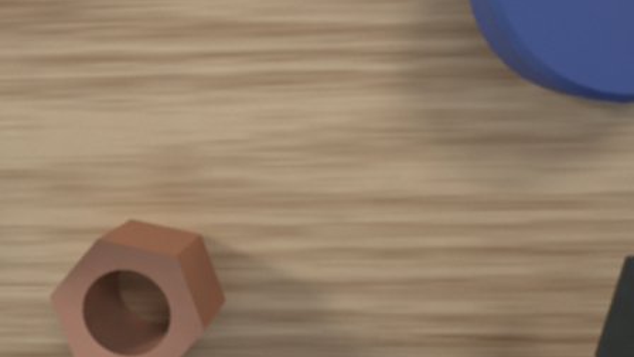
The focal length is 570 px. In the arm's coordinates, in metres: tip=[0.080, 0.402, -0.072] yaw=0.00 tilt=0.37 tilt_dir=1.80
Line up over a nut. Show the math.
Nut: pixel (113, 325)
Spot straight below the gripper: (304, 248)
Offset right in the picture ≈ -0.037 m
Offset up in the picture ≈ -0.015 m
Picture right, in the arm's axes = (cos(yaw), sin(yaw)) = (cos(0.00), sin(0.00)) = (1.000, 0.000)
Picture up, in the arm's axes = (-sin(yaw), cos(yaw)) = (0.000, 1.000)
Move = offset right · picture right + offset up · picture up = -0.037 · (1.000, 0.000) + (-0.015) · (0.000, 1.000) = (-0.037, -0.015) m
New position = tip + move = (0.080, 0.402) + (-0.037, -0.015) = (0.043, 0.387) m
Distance to move = √((-0.037)² + (-0.015)²) = 0.040 m
Lined up before the move (within 0.02 m)? 0.040 ≥ 0.02, so no
